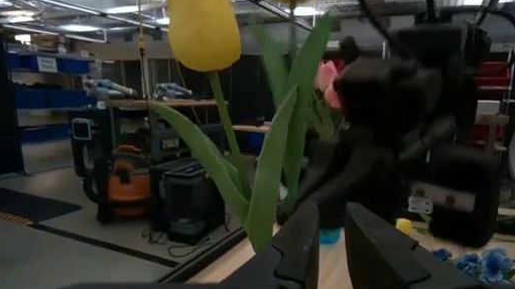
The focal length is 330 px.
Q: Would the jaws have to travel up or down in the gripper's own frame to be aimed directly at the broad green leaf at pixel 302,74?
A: Up.
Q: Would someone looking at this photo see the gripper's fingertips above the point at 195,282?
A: Yes.
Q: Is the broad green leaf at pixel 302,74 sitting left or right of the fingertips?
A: Left.
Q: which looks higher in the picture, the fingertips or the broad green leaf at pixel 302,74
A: The broad green leaf at pixel 302,74.
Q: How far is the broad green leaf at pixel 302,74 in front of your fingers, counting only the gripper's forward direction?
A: ~10.3cm.
